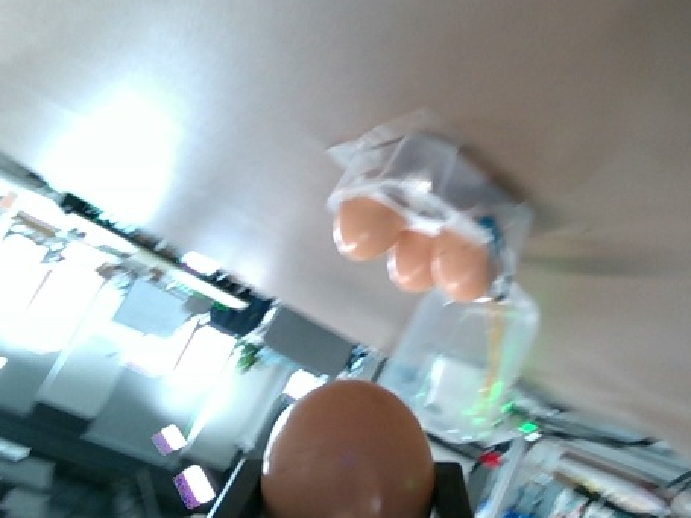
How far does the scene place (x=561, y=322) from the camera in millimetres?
490

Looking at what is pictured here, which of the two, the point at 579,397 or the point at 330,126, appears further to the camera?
the point at 579,397

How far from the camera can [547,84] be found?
218mm

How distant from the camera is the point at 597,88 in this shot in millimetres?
206

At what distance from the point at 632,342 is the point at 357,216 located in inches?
10.28

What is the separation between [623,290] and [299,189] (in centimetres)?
26.7

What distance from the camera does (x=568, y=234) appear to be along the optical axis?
0.326 meters

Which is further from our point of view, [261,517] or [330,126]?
[330,126]

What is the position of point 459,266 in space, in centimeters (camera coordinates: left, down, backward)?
(-6.2, 0.4, -31.5)

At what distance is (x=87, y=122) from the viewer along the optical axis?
24.95 inches

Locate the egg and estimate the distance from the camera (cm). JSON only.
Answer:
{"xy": [350, 482], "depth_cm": 14.7}

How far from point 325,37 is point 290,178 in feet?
0.732

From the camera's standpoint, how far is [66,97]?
1.916 ft

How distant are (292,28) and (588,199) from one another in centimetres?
16.2

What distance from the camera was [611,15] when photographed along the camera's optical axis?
175 millimetres

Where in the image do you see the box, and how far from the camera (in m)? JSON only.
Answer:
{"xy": [374, 163], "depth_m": 0.327}

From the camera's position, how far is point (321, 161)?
1.358ft

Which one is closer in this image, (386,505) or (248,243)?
(386,505)

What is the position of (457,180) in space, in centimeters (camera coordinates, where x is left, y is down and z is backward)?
(-5.9, -4.1, -30.4)
